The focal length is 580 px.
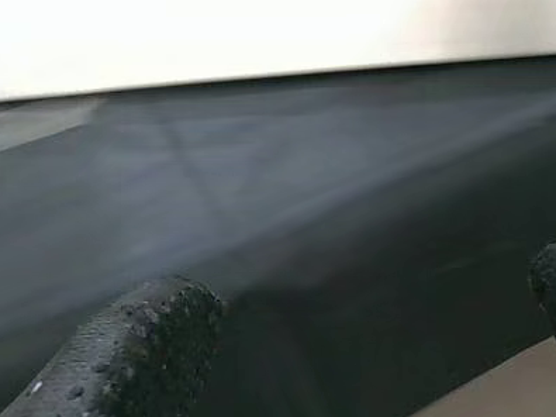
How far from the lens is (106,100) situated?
33.4 centimetres

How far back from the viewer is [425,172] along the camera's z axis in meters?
0.207

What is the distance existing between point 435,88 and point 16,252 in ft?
0.594

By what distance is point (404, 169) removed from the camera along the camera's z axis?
210 millimetres

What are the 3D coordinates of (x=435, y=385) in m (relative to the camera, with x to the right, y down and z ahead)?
(0.066, 0.073, 0.229)

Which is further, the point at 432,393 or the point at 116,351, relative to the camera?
the point at 432,393

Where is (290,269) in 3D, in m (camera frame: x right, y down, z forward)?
(0.005, 0.021, 0.195)

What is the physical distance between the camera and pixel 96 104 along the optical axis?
1.093ft

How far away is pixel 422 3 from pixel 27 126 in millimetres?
215

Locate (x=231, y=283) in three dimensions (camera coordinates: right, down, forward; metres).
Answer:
(-0.014, 0.025, 0.191)

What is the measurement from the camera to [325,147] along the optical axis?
23.4 cm

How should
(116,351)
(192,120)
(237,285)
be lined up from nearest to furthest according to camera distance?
(116,351) → (237,285) → (192,120)

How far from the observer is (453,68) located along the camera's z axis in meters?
0.265

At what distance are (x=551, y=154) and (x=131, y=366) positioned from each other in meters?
0.184

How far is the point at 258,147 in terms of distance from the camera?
248 mm

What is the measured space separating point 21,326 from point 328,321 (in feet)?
0.323

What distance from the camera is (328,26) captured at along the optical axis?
27.2 centimetres

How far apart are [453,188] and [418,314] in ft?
0.164

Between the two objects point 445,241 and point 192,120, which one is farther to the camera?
point 192,120

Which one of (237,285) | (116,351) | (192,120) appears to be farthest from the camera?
(192,120)

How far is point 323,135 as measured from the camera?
0.242m

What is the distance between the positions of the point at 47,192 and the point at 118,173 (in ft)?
0.100

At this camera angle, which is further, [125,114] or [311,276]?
[125,114]
